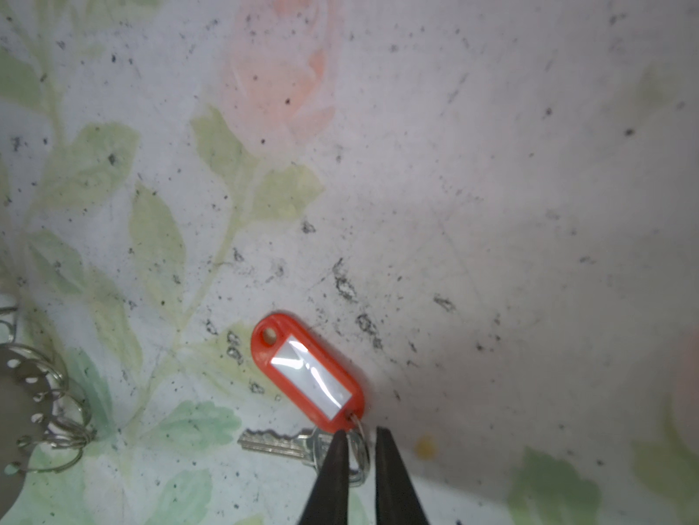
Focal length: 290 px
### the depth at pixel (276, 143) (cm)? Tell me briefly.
The estimated depth of pixel (276, 143) from the camera is 10.2 centimeters.

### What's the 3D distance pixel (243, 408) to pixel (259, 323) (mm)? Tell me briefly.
The estimated distance from pixel (259, 323) to pixel (243, 408) is 36 millimeters.

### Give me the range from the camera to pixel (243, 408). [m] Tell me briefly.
Pixel (243, 408) sits 0.117 meters from the camera.

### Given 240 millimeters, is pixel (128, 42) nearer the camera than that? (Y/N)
Y

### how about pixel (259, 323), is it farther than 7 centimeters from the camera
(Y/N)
Y

